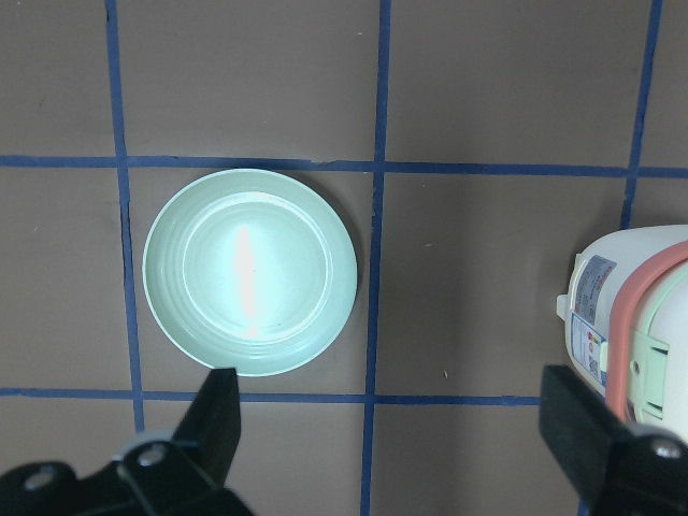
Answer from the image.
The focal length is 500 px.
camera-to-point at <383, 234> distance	0.48 m
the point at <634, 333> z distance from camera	0.34 m
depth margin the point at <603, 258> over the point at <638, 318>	0.09 m
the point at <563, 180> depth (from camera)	0.48 m
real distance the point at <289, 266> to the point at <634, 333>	0.29 m
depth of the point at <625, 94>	0.47 m
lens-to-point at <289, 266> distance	0.48 m
